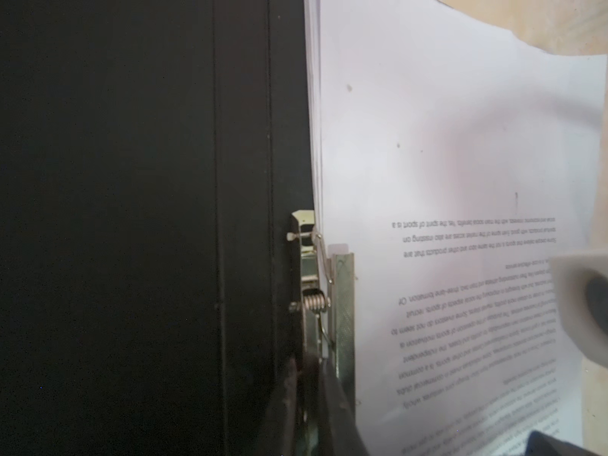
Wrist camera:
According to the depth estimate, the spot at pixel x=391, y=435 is 11 cm from the camera.
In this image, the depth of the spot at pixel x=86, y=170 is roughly 7 cm.
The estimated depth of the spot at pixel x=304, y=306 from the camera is 9 cm.
